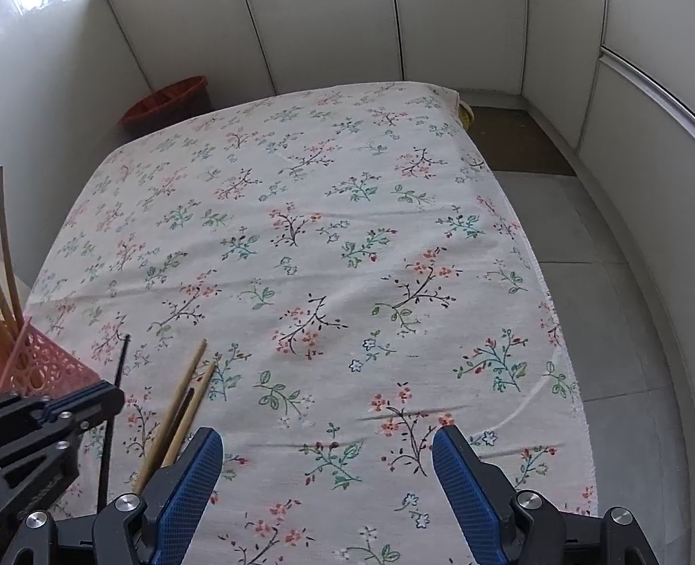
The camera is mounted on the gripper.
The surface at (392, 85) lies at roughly 487 mm from the camera.
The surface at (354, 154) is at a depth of 376 mm.
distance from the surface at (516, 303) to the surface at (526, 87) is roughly 1055 mm
